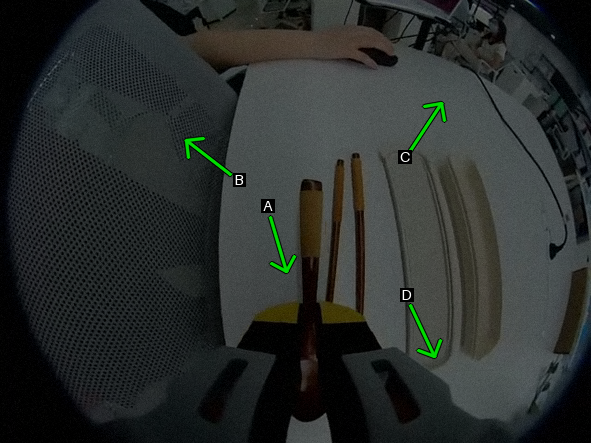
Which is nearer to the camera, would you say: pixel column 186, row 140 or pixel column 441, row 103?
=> pixel column 186, row 140
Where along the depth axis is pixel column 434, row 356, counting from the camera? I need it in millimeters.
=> roughly 127 millimetres
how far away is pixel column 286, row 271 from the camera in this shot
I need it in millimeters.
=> roughly 161 millimetres
